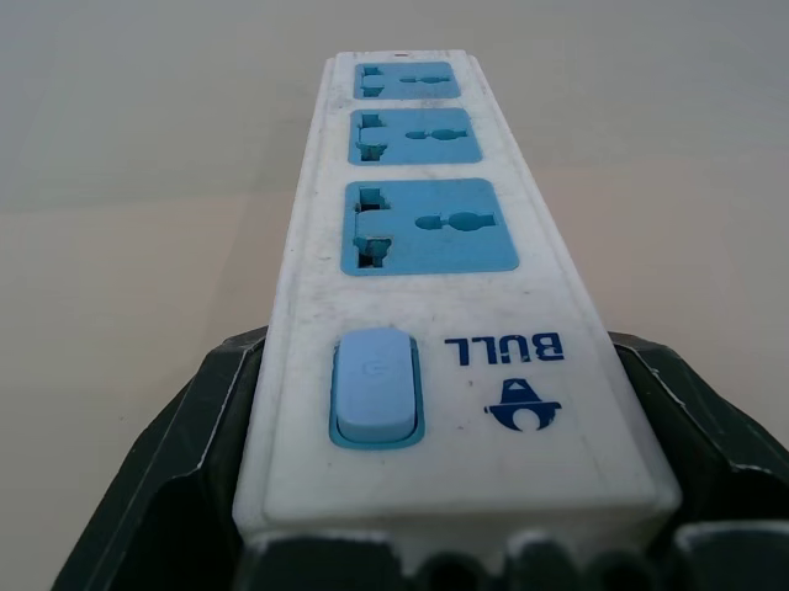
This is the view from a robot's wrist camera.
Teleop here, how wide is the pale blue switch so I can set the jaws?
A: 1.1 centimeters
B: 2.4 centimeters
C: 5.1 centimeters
A
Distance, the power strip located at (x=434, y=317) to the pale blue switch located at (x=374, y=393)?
1.7 centimeters
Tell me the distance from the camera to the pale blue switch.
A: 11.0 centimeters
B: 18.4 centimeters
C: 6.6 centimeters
C
